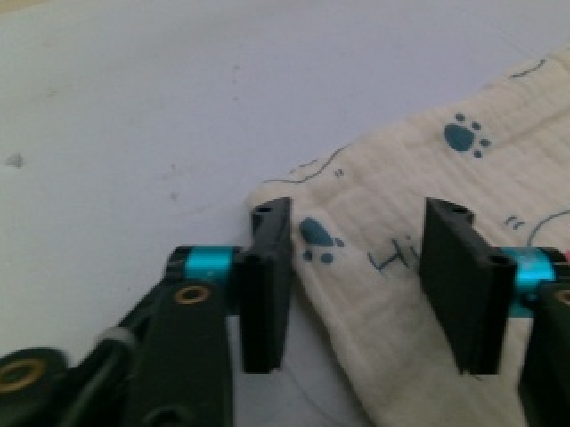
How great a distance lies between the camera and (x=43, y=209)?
0.418ft

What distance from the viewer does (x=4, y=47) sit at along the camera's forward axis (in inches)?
6.82

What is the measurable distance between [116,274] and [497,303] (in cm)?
9.8

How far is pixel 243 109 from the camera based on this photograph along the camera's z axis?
0.472ft

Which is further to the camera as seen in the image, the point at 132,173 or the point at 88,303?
the point at 132,173

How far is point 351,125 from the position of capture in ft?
0.447

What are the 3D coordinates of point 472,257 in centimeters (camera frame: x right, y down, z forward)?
(3.4, 0.8, 6.7)

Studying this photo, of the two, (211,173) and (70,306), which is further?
(211,173)

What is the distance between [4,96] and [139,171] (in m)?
0.071

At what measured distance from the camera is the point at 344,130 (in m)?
0.135

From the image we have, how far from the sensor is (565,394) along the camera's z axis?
5.2 cm

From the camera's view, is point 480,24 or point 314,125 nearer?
point 314,125

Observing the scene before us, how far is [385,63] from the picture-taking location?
0.499 feet

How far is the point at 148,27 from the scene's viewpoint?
17.4 cm

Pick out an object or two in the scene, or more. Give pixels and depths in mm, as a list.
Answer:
- cloth (515, 178): 120 mm

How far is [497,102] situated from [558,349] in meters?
0.111

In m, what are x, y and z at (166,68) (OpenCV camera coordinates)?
(-0.047, -0.058, 0.159)

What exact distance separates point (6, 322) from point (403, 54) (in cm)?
16.2
